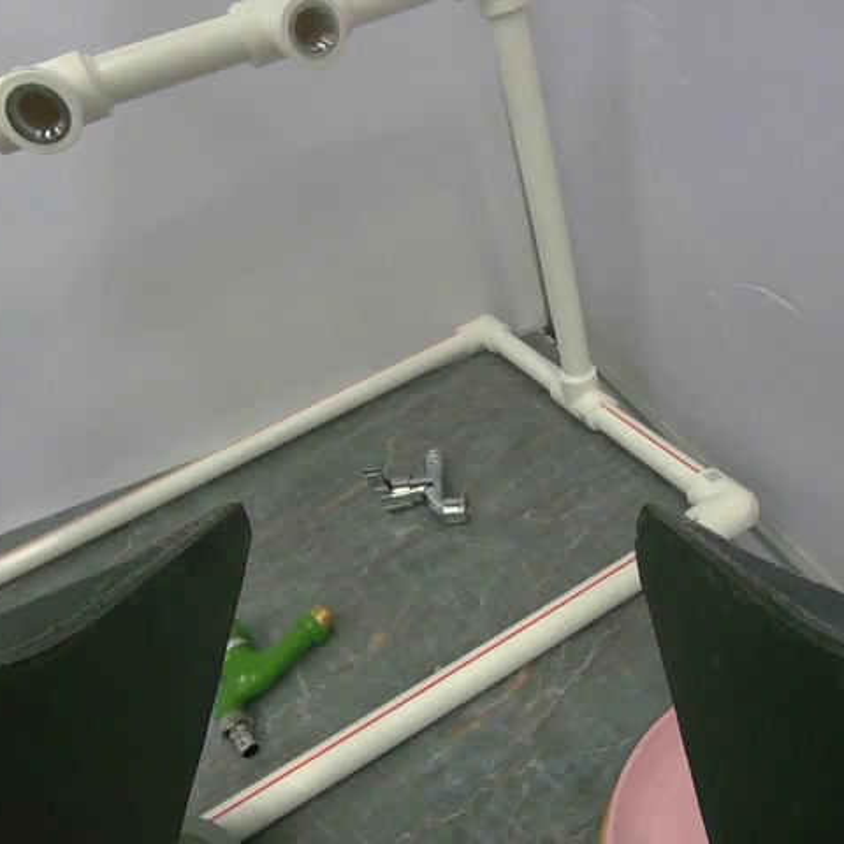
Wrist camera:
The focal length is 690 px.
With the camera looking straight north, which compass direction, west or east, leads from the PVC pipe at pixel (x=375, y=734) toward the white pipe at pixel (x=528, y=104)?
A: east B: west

A

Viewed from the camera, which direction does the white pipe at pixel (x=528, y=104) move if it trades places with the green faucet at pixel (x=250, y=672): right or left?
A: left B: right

A

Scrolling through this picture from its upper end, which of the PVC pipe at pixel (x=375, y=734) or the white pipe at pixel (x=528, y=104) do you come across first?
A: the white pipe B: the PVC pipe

A

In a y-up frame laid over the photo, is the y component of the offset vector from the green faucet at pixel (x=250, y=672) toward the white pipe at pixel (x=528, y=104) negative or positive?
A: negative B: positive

B

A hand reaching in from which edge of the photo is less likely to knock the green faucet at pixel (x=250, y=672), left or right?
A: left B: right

B

